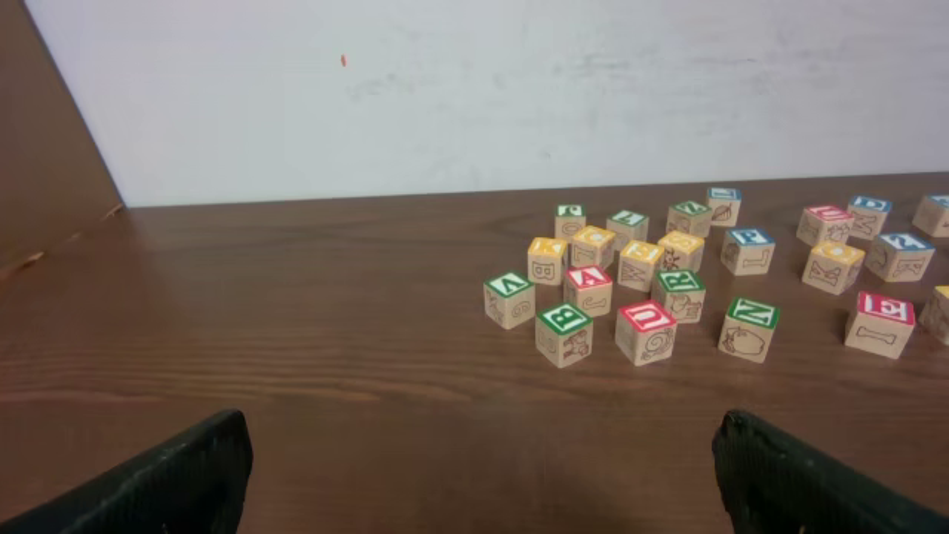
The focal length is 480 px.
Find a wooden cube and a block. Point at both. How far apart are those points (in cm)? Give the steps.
Wooden cube: at (565, 325), depth ≈ 33.0 cm
Block: at (647, 325), depth ≈ 32.4 cm
Offset across the image ≈ 5.4 cm
Depth offset = 33.0 - 32.4 = 0.6 cm
Straight-line distance = sqrt(offset across the image^2 + depth offset^2) = sqrt(5.4^2 + 0.6^2) = 5.4 cm
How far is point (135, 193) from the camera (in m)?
0.651
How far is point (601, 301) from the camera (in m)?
0.376
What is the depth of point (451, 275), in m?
0.451
